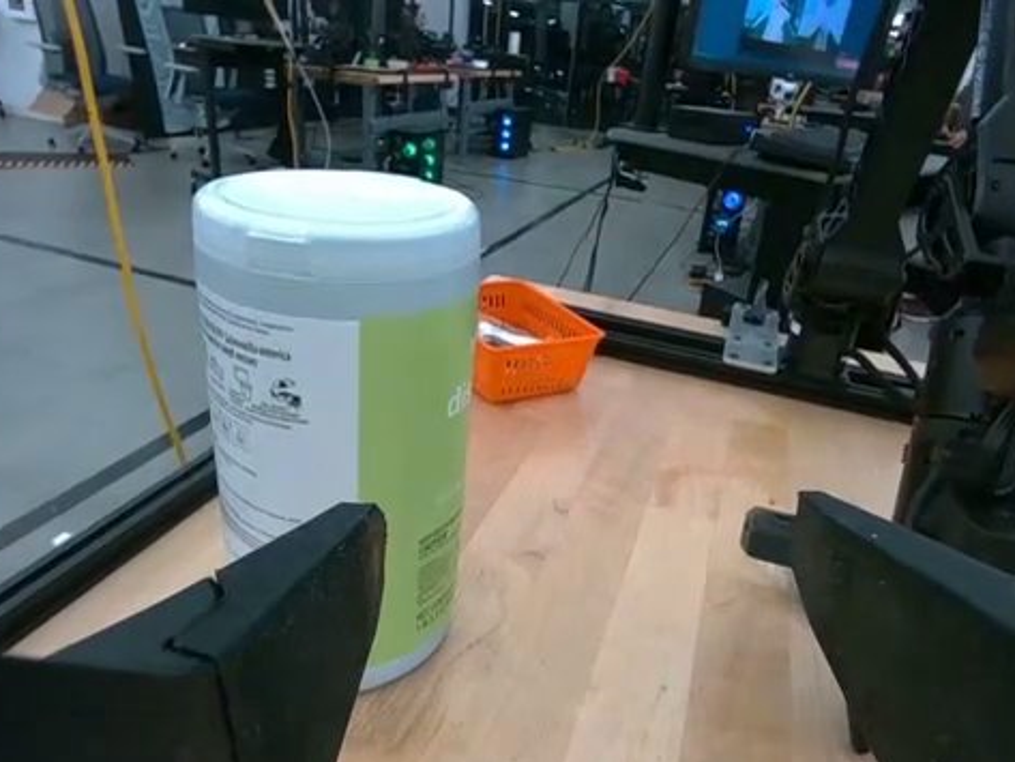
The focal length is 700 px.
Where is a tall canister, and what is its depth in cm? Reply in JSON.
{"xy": [337, 250], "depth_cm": 22.4}
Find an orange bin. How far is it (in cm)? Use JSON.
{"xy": [539, 368], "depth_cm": 58.0}
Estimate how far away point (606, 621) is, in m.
0.374
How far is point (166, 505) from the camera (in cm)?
40.1
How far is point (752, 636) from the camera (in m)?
0.374
